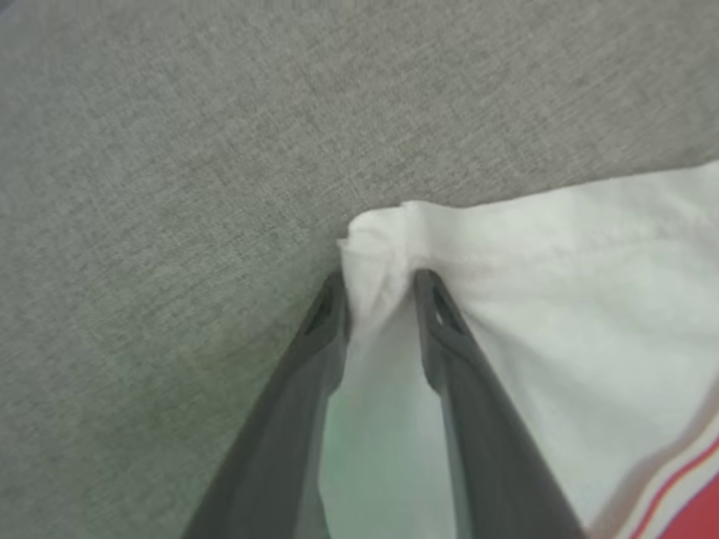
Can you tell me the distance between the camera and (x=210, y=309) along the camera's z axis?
0.279 feet

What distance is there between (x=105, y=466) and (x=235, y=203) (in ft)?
0.232

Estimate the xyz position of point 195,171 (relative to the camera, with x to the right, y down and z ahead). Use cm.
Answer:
(-3.7, -2.2, 8.2)

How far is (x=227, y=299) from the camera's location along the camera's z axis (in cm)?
8.5

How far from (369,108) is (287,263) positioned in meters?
0.041

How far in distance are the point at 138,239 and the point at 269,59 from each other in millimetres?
50

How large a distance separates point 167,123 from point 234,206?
0.93 inches

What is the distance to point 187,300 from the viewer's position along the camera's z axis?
84 mm

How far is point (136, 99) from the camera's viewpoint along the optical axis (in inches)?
3.15

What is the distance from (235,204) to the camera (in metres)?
0.083

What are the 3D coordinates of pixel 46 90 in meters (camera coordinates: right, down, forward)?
(-0.070, -0.040, 0.079)

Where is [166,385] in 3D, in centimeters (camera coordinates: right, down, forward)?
(-4.5, 2.7, 8.6)

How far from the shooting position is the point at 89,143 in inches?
3.16

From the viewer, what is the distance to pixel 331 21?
0.080m

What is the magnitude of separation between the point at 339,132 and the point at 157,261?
5.1 cm

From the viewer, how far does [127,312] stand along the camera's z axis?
0.279 ft

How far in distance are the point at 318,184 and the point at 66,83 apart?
0.060 m

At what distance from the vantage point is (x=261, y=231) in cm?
8.5
